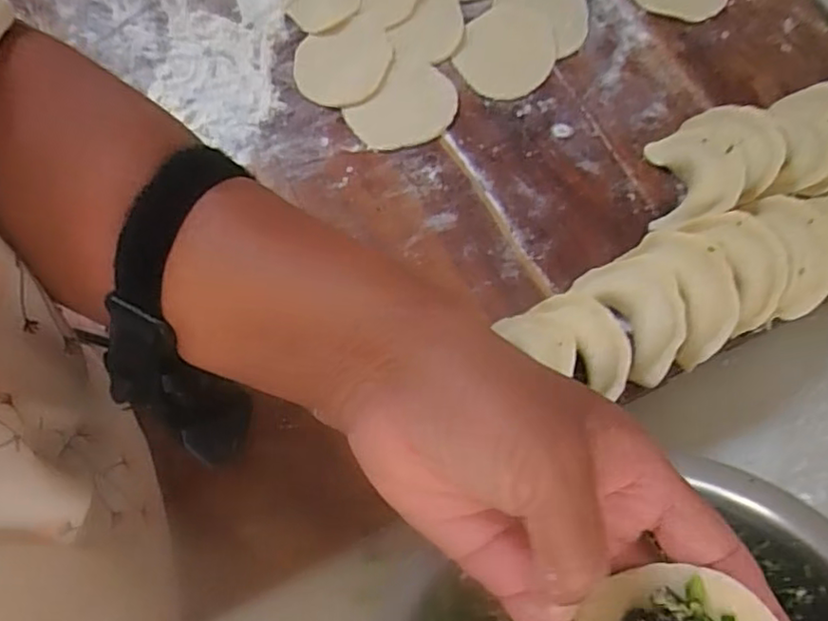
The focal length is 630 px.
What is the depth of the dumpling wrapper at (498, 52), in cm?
45.3
